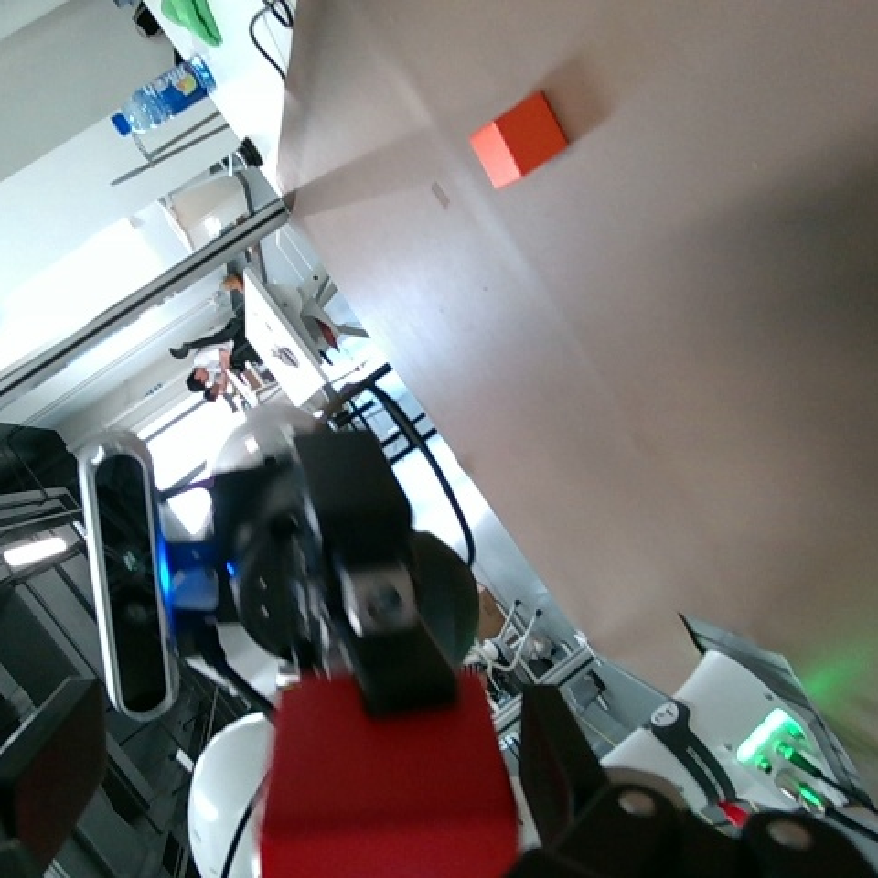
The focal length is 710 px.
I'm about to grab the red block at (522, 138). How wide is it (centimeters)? 6.7 cm.
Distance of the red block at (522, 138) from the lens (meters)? 0.553 m.
